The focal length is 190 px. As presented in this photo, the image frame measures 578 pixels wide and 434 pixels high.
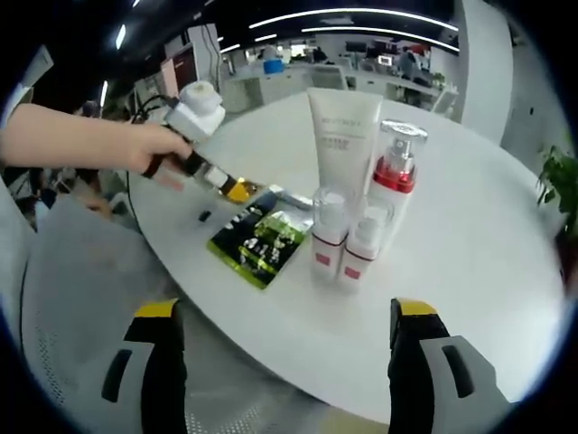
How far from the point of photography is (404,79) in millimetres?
2123

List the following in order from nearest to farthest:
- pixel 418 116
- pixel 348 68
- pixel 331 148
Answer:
pixel 331 148
pixel 418 116
pixel 348 68

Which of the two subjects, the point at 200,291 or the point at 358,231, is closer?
the point at 358,231

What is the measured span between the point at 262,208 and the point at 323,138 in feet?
0.58

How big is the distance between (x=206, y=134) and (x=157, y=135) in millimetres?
65

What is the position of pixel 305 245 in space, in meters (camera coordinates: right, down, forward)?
(0.026, 0.036, 0.253)

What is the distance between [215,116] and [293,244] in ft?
0.66

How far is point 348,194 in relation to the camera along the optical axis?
0.14 meters

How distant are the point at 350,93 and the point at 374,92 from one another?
2.37 meters

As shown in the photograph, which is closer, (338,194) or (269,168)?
(338,194)

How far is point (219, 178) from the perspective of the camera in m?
0.25

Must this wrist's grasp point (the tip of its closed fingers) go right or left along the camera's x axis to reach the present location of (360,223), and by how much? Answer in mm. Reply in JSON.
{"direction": "right", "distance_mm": 43}

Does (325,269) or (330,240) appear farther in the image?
(325,269)

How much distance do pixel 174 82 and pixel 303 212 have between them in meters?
0.80

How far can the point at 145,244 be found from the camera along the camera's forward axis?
29.0 cm

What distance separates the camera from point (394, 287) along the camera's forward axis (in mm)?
193

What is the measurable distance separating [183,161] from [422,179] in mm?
432

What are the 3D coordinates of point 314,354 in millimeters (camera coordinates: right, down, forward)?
(29, 139, 157)

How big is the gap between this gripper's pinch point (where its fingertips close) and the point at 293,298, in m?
0.09

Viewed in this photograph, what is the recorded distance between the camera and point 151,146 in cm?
17.3

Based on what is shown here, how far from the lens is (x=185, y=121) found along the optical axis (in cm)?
19.1

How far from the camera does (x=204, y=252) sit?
26.4cm

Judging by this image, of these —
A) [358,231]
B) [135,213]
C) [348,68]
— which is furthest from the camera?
[348,68]

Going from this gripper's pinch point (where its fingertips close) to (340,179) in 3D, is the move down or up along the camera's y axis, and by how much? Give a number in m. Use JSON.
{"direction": "up", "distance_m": 0.091}

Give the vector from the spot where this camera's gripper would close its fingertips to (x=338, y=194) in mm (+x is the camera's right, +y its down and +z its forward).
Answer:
(28, -73, 13)

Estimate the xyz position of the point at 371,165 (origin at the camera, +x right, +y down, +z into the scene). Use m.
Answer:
(0.074, -0.045, 0.150)

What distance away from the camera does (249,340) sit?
17.5 centimetres
